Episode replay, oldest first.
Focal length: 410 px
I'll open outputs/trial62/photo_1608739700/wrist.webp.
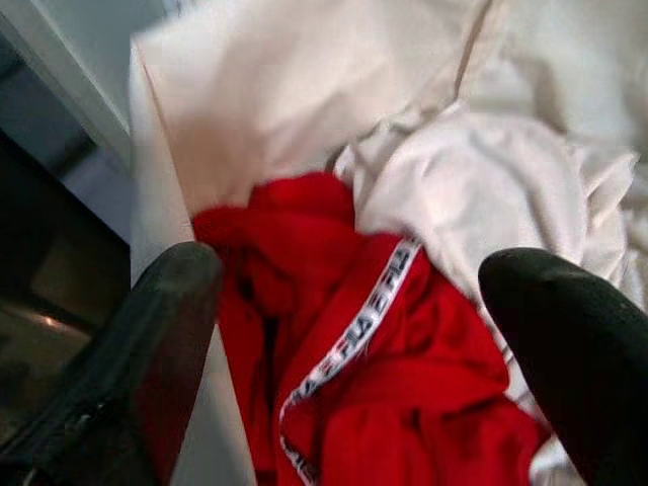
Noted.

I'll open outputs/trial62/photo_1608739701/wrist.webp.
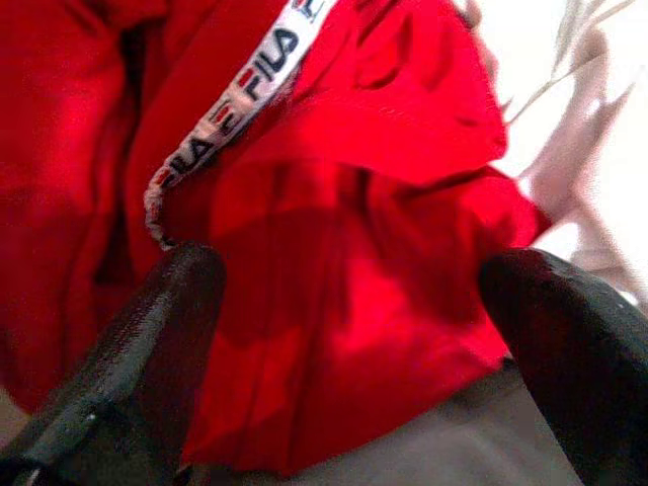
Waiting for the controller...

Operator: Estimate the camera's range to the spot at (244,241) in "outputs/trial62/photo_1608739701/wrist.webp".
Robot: Around 5.4 in
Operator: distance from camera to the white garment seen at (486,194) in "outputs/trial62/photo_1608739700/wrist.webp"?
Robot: Around 7.6 in
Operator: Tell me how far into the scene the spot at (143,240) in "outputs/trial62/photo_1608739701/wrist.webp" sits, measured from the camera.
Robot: Around 5.5 in
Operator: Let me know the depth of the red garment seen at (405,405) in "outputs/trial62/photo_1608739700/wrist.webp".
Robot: Around 6.3 in
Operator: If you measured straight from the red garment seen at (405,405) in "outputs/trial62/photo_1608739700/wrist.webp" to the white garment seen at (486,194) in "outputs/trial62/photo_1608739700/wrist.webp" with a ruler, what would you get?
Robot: Around 4.1 in
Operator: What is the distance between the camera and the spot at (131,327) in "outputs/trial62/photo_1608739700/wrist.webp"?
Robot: Around 2.6 in
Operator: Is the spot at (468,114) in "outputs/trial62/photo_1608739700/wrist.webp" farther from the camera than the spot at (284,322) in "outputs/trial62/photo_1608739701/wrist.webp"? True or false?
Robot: True
